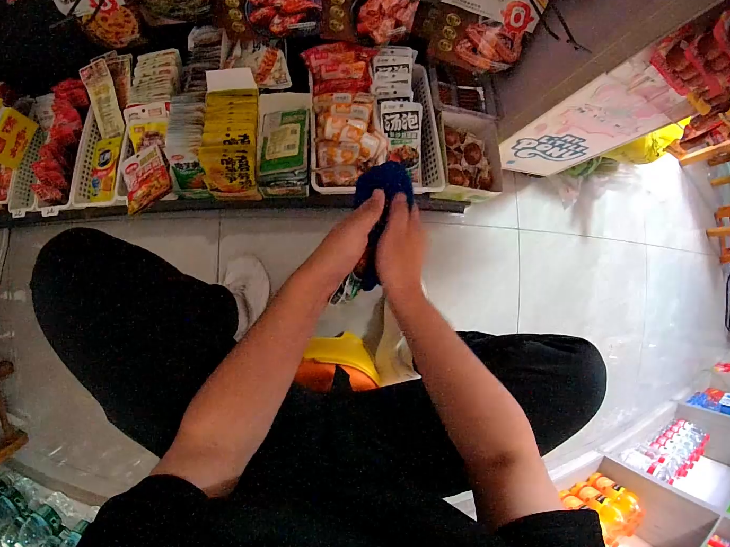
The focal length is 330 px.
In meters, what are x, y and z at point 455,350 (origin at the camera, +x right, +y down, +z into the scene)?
(0.097, 0.082, 0.330)

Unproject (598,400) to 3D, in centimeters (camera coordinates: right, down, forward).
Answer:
(31.8, 17.0, 32.8)

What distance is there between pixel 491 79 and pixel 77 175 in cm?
92.0

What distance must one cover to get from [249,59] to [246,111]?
0.473ft

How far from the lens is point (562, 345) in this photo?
366 millimetres

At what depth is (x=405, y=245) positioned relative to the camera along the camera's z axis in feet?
1.150

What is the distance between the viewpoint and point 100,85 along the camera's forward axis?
0.412m

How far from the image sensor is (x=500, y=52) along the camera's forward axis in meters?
0.461

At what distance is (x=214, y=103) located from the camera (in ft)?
1.447

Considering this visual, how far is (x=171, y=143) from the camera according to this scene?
447mm

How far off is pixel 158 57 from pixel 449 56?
22.03 inches

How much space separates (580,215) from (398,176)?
898 mm

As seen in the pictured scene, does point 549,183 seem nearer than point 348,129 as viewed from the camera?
No

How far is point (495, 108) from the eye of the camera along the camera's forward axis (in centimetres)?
60.3

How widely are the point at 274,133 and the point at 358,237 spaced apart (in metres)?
0.329

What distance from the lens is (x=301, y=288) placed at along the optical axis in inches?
12.80

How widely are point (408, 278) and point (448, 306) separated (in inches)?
18.58

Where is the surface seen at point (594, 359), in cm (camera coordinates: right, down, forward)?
(30.6, 11.3, 34.0)

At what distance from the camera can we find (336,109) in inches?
20.59
